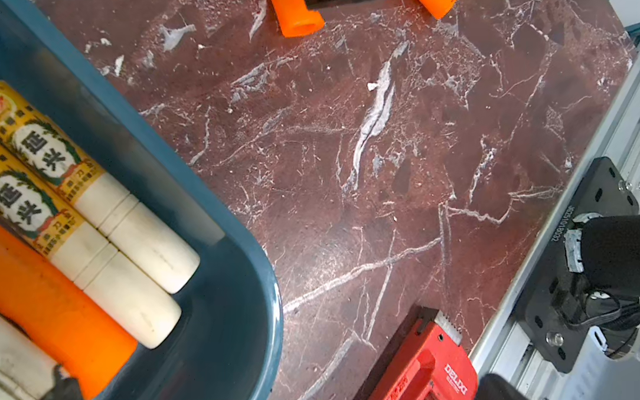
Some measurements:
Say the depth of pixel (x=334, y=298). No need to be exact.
I'd say 27 centimeters.
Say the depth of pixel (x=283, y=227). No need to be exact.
I'd say 26 centimeters.
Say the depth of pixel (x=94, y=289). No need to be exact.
I'd say 18 centimeters.
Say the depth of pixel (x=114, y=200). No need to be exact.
I'd say 19 centimeters.
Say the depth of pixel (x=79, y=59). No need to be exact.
I'd say 14 centimeters.
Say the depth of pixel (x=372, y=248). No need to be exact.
I'd say 29 centimeters.
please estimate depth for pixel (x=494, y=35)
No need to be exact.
Maybe 38 centimeters.
